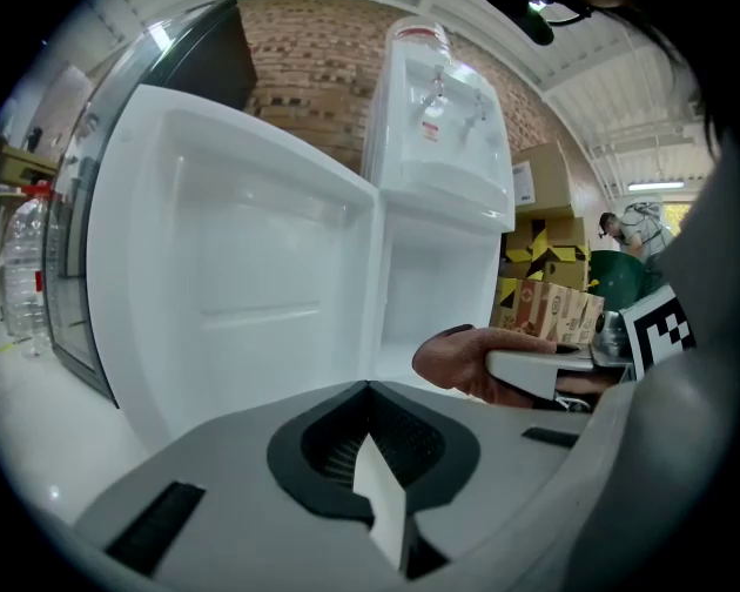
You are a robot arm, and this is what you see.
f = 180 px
Looking at this photo, would you say the cloth at pixel <457, 358> is nearer to the camera than the door at pixel <240, 254>? (yes/no)
Answer: no
Looking at this photo, would you say the spot at pixel <444, 295> is nearer to the camera than the spot at pixel <335, 168>? (yes/no)
Answer: no
Looking at this photo, would you say the spot at pixel <458, 223> is nearer to the camera than the spot at pixel <524, 210>? (yes/no)
Answer: yes
Looking at this photo, would you say the spot at pixel <215, 383> is nearer to the camera than the spot at pixel <492, 273>? (yes/no)
Answer: yes
How far is it from the cloth at pixel <457, 358> over to the door at pixel <240, 254>?
Answer: 0.241 m
Let me know the depth of the spot at pixel <425, 244>.
Answer: 0.428 m
